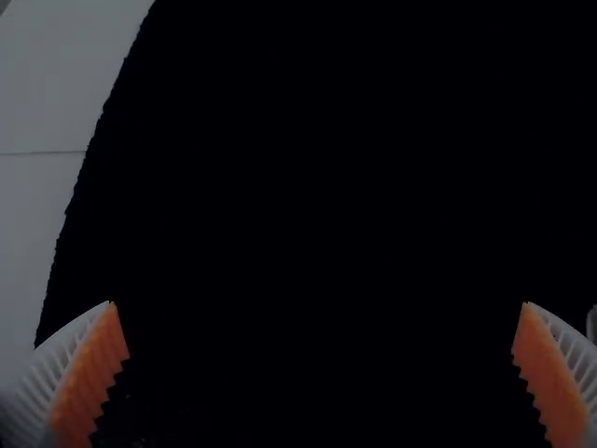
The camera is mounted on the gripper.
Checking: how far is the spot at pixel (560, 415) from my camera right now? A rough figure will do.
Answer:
8 centimeters.
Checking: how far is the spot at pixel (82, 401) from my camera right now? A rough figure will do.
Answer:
9 centimeters.
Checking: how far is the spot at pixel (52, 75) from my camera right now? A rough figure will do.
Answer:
31 centimeters.
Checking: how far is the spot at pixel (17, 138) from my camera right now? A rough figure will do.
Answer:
28 centimeters.
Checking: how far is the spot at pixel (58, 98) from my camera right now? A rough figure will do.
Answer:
30 centimeters.
